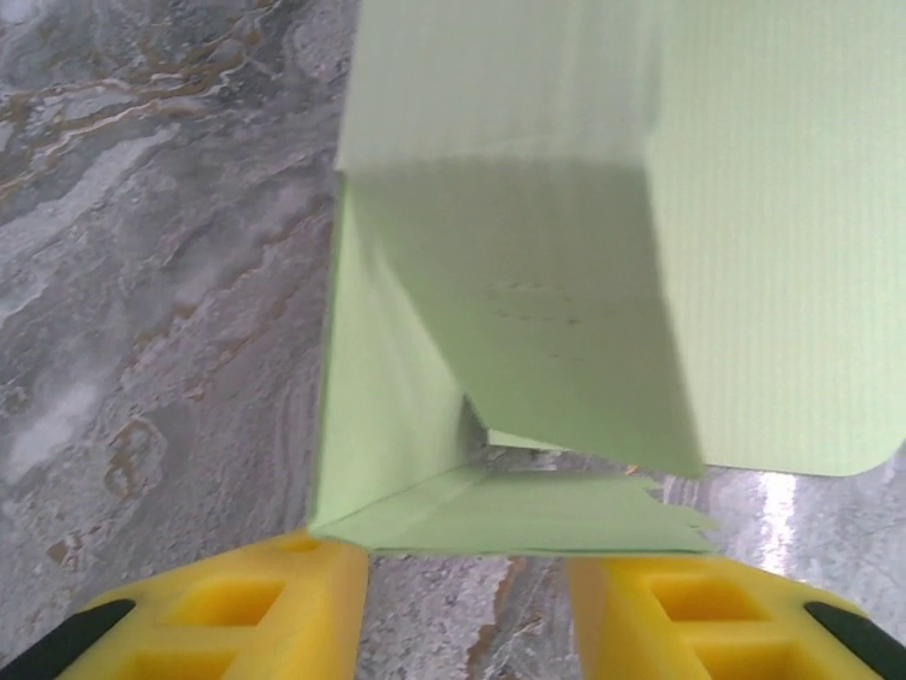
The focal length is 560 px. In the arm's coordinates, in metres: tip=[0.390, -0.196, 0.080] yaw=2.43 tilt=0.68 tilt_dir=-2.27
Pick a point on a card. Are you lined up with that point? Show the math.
Card: at (566, 282)
Going straight down, the gripper lands at: (469, 520)
Offset right in the picture ≈ 0.011 m
Offset up in the picture ≈ 0.032 m
Picture right, in the arm's axes = (cos(yaw), sin(yaw)) = (cos(2.43), sin(2.43)) = (-0.757, 0.653)
Picture up, in the arm's axes = (-sin(yaw), cos(yaw)) = (-0.653, -0.757)
Move = offset right × picture right + offset up × picture up = 0.011 × (-0.757, 0.653) + 0.032 × (-0.653, -0.757) = (-0.029, -0.017) m
Target = tip + move = (0.390, -0.196) + (-0.029, -0.017) = (0.361, -0.213) m
Length of the move = √((-0.029)² + (-0.017)²) = 0.034 m
Lined up (within 0.02 m)? 0.034 ≥ 0.02, so no
